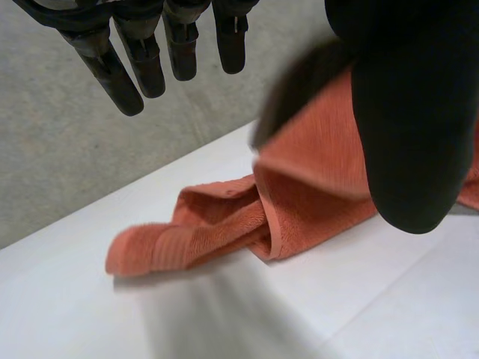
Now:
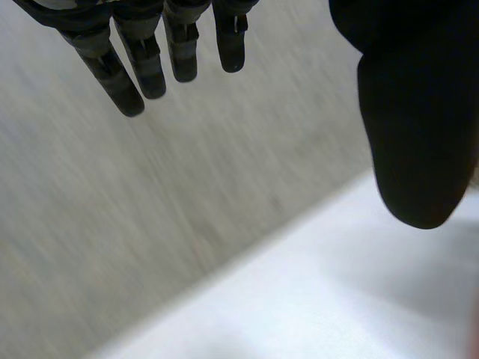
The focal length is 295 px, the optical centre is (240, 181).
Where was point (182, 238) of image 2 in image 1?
[180, 107]
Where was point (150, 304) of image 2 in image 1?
[150, 162]
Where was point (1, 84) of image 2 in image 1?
out of view
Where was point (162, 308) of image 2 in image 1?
[161, 167]
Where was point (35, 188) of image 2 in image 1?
[41, 38]
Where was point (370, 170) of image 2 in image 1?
hidden
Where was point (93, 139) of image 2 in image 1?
out of view
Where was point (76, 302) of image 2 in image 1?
[87, 152]
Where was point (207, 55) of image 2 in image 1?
out of view
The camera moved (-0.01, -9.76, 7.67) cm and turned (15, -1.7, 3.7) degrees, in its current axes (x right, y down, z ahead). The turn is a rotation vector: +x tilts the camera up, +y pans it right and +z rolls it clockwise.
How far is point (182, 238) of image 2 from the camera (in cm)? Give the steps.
Same point in image 1: (180, 107)
Lens distortion: small
Corrected for the turn = (180, 107) rotated by (-15, 1.7, -3.7) degrees = (189, 189)
Shift in y = 189 − 238 = -49 px
Pixels from centre = 189 − 181 = 8 px
Depth = (focal length × move down − pixels from centre × move ahead) ÷ shift = (295 × (-9.76) − 8 × 7.67) ÷ (-49) = (-2879.2 − 61.36) ÷ (-49) = -2940.56 ÷ (-49) = 60.0 cm
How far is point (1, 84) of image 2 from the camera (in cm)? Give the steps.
Same point in image 1: out of view, so can't triangulate
Depth ≈ 46.0 cm
